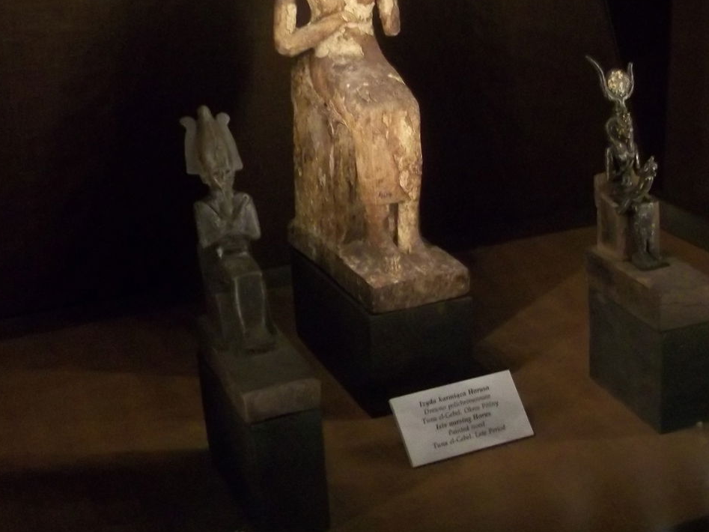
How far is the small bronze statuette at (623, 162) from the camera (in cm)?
90.5
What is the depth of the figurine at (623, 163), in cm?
90.5
